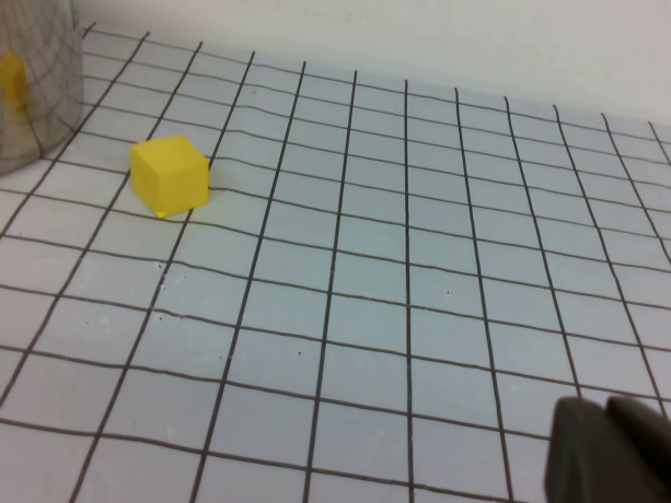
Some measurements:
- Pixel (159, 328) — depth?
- 15.0 inches
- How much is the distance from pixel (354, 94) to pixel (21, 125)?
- 12.3 inches
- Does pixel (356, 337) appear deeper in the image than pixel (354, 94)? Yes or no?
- No
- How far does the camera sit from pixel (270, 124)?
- 23.0 inches
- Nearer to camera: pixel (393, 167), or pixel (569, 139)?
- Pixel (393, 167)
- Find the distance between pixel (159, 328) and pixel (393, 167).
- 10.4 inches
